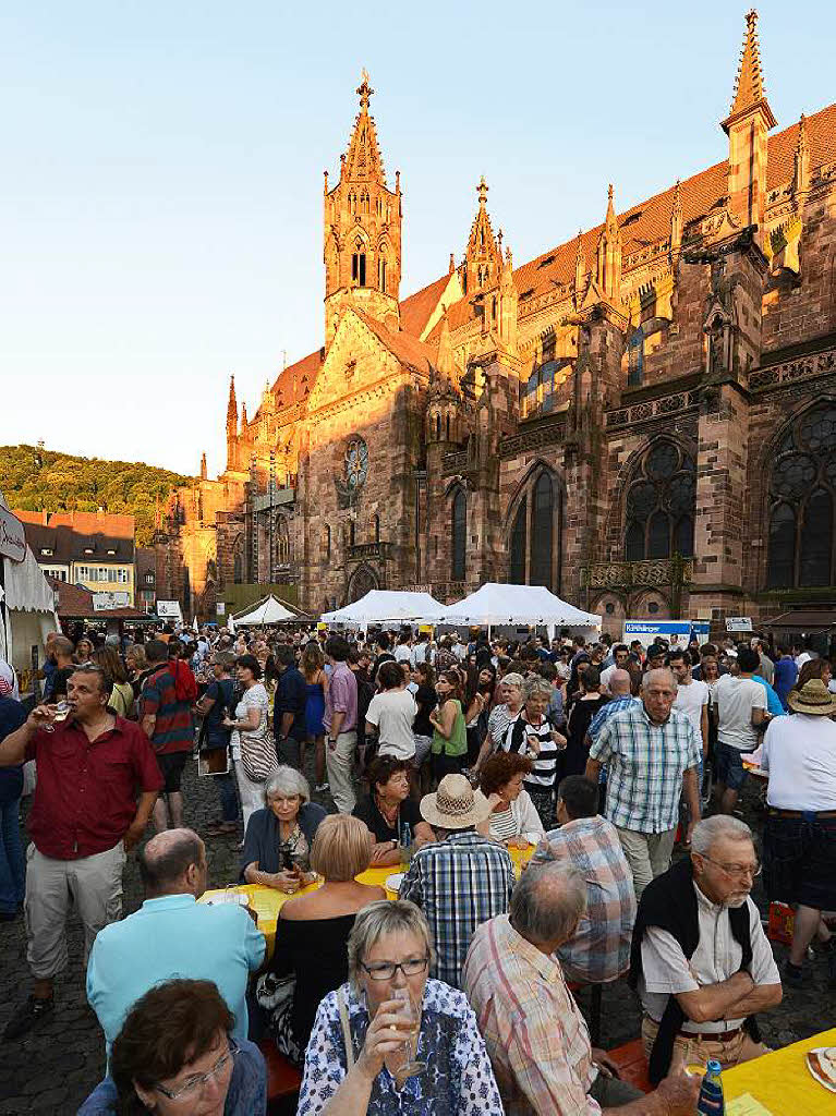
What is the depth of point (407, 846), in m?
4.203
